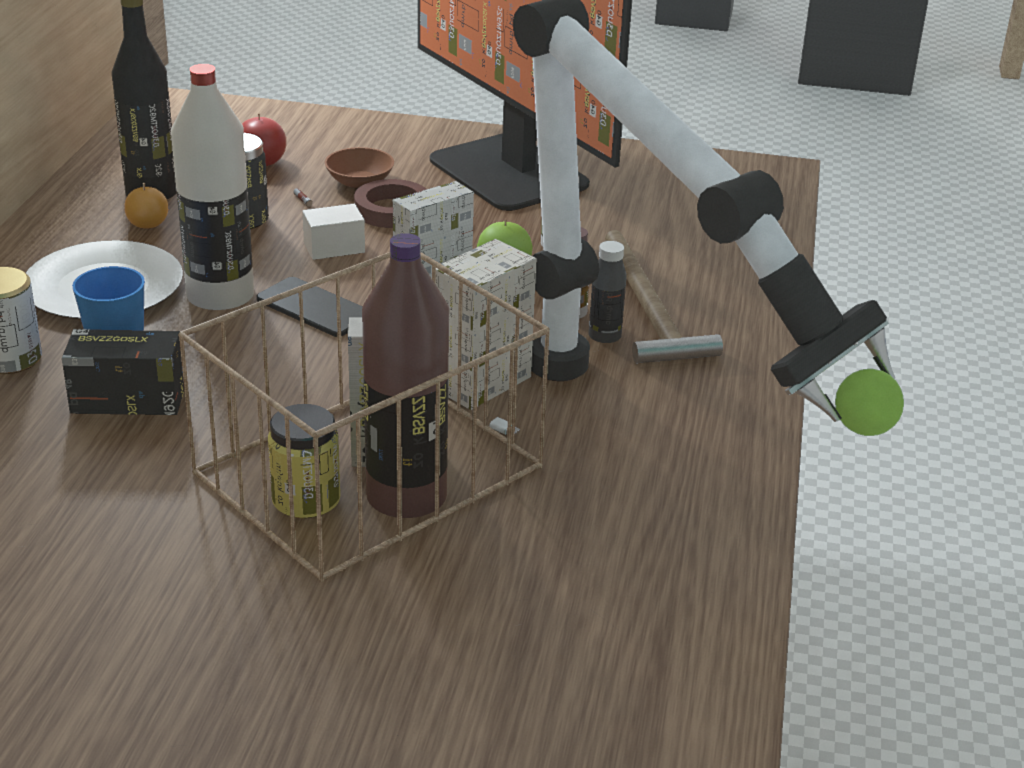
the phone at (313, 306) depth from viewpoint (cm) = 200
Euclidean the spot at (641, 267)–the bottle at (142, 108) (cm) = 73
camera depth of the hammer at (661, 319) (cm) = 197
the bowl at (359, 165) depth from viewpoint (cm) = 235
distance from camera to the bottle at (142, 108) (cm) = 217
measured depth of the spot at (641, 267) (cm) = 210
